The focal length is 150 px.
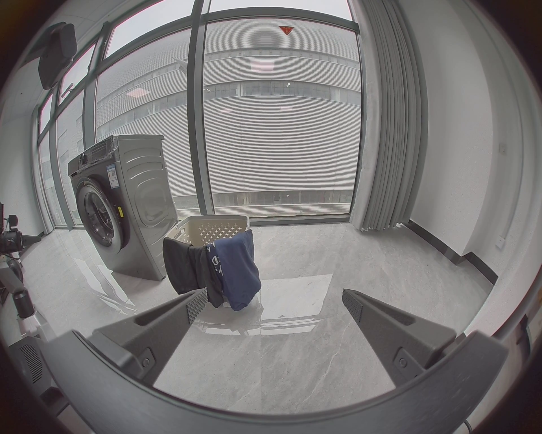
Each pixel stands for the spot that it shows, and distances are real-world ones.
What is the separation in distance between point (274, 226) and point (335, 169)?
793 mm

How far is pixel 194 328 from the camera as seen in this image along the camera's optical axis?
1.668ft

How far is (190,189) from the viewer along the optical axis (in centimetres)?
124.9

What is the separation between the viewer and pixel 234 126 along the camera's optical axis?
107.7cm

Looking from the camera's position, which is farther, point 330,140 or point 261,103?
point 330,140

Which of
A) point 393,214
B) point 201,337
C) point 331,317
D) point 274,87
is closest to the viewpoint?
point 201,337

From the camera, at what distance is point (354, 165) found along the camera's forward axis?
1276 millimetres

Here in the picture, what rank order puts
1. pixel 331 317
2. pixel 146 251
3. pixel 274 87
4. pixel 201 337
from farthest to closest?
pixel 274 87, pixel 146 251, pixel 331 317, pixel 201 337

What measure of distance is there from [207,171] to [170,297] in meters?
1.012

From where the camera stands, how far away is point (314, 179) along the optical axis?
4.321 ft

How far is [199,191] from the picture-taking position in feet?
3.707

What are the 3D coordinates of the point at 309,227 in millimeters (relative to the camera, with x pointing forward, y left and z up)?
(1336, -355, -99)

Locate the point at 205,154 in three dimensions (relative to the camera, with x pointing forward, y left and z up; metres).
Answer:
(1.143, 0.566, 0.535)

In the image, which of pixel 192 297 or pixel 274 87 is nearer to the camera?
pixel 192 297

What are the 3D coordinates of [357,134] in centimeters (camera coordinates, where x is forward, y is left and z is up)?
(114.6, -80.7, 77.5)

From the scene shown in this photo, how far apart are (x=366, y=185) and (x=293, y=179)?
0.633 meters

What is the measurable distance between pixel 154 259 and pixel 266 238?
79.9 centimetres

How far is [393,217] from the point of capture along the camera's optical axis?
1168 mm

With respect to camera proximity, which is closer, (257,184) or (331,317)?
(331,317)

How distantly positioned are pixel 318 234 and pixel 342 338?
0.847m

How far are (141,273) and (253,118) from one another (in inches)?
54.39

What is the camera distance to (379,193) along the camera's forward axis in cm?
106.7

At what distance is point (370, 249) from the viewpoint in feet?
3.288
